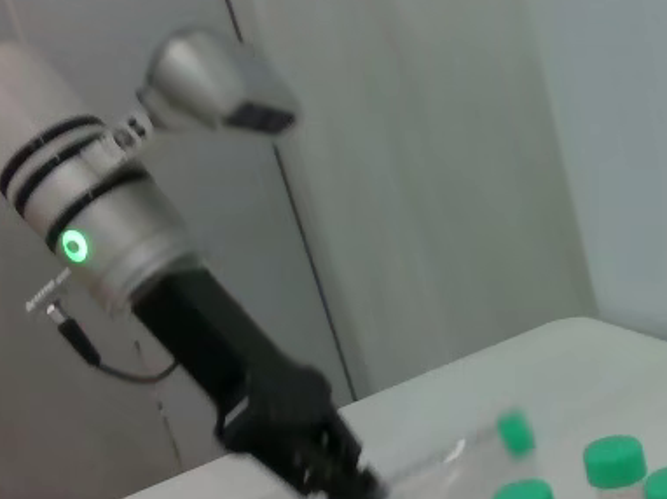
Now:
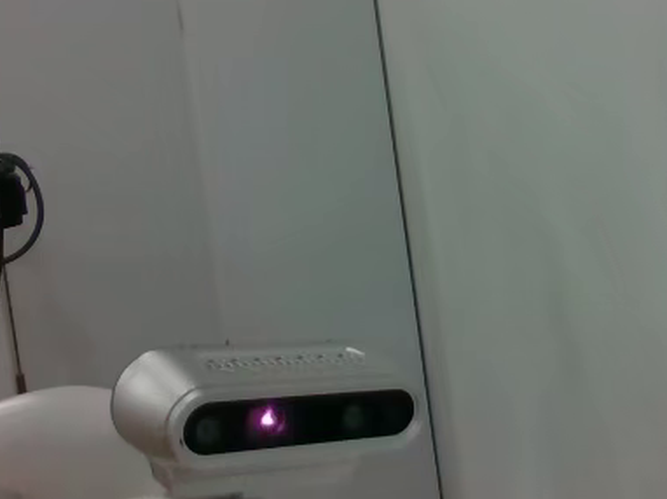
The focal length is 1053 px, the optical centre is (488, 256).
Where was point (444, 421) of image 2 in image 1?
[299, 168]
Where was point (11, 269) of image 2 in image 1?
out of view
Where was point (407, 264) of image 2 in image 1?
[232, 17]
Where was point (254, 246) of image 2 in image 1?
[65, 19]
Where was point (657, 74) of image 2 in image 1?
out of view
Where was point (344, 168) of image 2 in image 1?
out of view
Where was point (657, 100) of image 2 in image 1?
out of view
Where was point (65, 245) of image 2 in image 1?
out of view
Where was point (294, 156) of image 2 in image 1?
out of view
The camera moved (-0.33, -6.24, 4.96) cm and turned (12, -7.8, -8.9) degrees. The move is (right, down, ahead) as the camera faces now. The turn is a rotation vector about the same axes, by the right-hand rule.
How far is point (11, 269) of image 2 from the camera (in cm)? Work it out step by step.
Same point in image 1: out of view, so can't triangulate
Estimated depth ≈ 143.9 cm
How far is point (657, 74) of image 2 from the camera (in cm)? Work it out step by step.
Same point in image 1: out of view, so can't triangulate
Estimated depth ≈ 82.9 cm
